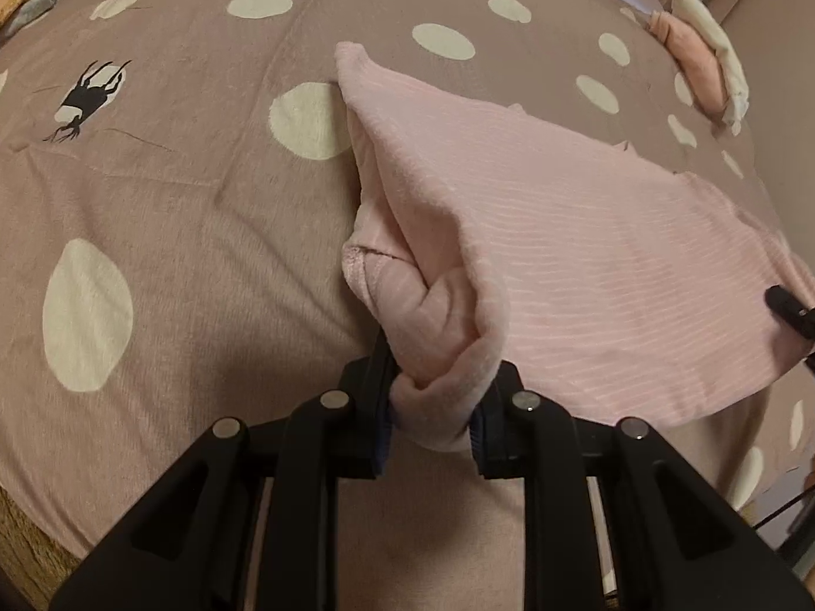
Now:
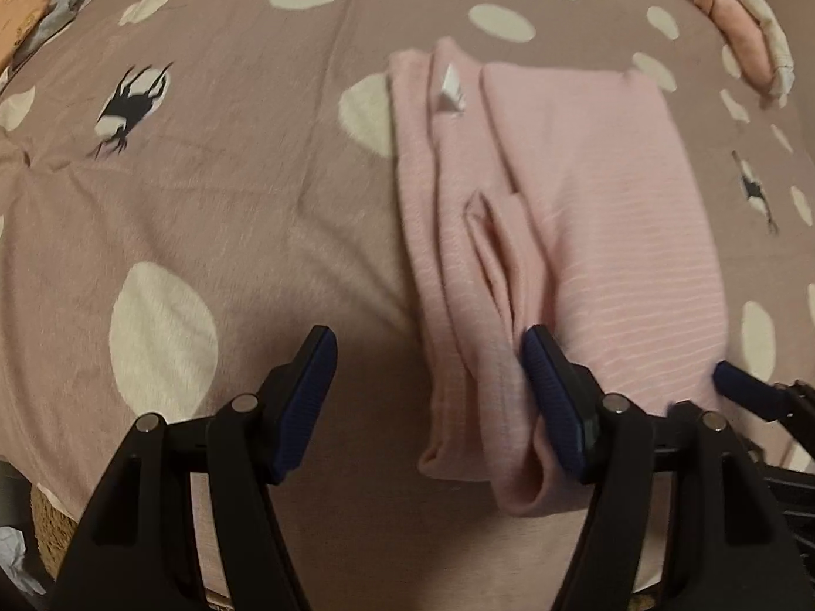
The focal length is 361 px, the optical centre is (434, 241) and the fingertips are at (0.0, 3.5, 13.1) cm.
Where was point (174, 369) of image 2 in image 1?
[93, 340]
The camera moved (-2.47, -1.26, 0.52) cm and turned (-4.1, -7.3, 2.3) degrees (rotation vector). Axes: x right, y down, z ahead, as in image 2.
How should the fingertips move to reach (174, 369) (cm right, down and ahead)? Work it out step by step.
Match in image 1: (93, 340)
Lens distortion: too large to triangulate
Depth by eye ~ 11.4 cm
Right of the camera ~ -10.8 cm
Down from the camera ~ 5.4 cm
From the fingertips = (right, down, depth) - fingertips = (-10.8, 5.4, 11.4) - (0.0, 3.5, 13.1) = (-10.8, 1.9, -1.7) cm
Between the fingers? no
